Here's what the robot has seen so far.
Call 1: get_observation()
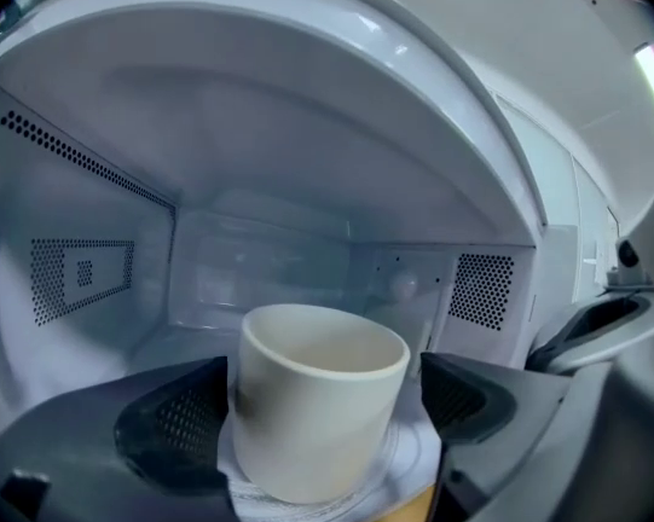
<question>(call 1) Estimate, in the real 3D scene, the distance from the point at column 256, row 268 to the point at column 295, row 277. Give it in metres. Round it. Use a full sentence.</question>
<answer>As the crow flies, the point at column 256, row 268 to the point at column 295, row 277 is 0.07 meters.</answer>
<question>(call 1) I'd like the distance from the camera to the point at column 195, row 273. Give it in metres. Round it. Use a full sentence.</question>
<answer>Looking through the camera, the point at column 195, row 273 is about 0.25 meters away.</answer>
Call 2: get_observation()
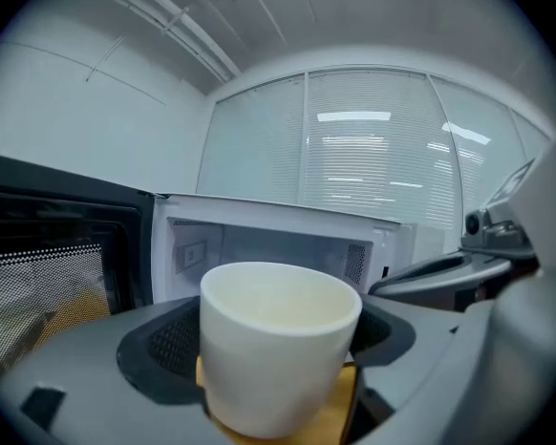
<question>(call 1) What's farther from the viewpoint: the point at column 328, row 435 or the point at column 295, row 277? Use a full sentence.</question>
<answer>Of the point at column 328, row 435 and the point at column 295, row 277, the camera is farther from the point at column 295, row 277.</answer>
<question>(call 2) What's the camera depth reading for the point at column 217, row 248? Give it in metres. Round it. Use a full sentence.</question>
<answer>The range from the camera to the point at column 217, row 248 is 0.41 meters.</answer>
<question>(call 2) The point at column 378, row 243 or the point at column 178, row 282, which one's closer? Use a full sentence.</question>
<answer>Of the point at column 378, row 243 and the point at column 178, row 282, the one nearer the lens is the point at column 378, row 243.</answer>
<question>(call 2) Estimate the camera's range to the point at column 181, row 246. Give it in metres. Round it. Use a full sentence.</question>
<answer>The distance between the camera and the point at column 181, row 246 comes out to 0.25 meters.</answer>
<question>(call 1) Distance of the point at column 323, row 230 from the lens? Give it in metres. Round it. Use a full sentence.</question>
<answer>The point at column 323, row 230 is at a depth of 0.27 meters.</answer>
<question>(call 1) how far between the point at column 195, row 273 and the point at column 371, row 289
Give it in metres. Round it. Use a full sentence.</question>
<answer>The Euclidean distance from the point at column 195, row 273 to the point at column 371, row 289 measures 0.27 meters.</answer>
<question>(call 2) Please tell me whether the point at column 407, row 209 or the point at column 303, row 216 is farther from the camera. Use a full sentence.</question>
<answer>Of the point at column 407, row 209 and the point at column 303, row 216, the one sitting further away is the point at column 407, row 209.</answer>
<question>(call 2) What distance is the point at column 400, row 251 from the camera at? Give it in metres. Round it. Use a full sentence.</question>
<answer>Seen from the camera, the point at column 400, row 251 lies at a depth of 0.17 meters.</answer>
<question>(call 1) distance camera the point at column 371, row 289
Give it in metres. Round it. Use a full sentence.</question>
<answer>Along the camera's viewing axis, the point at column 371, row 289 is 0.25 meters out.</answer>
